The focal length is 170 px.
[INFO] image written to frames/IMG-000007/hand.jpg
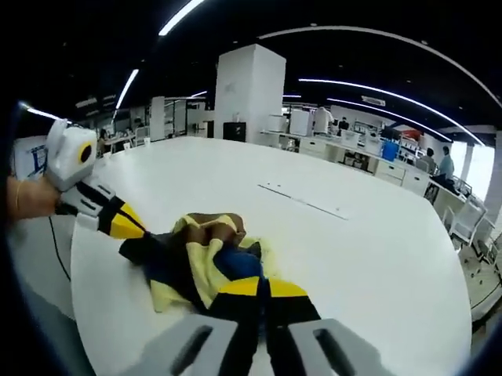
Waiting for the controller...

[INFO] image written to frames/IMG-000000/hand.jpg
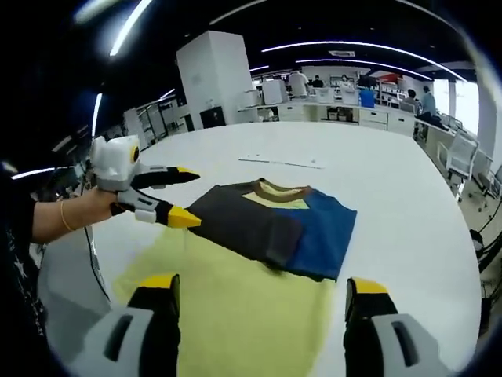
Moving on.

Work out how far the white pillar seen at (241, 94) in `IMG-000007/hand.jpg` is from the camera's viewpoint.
It's about 97.3 in away.
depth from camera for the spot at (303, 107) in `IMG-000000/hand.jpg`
76.8 in from the camera.
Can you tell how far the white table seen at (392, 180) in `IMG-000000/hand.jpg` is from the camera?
Depth: 13.0 in.
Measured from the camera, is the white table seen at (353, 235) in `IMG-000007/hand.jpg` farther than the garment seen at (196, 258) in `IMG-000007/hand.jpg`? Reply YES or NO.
YES.
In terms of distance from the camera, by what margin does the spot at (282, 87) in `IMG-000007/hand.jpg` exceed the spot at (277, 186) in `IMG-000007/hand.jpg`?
91.2 in behind.
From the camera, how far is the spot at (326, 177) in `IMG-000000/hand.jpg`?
15.3 in, roughly.
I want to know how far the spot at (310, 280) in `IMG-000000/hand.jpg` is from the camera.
Maybe 7.8 in.
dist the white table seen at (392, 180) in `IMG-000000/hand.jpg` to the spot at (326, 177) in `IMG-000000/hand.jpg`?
About 7.5 in.
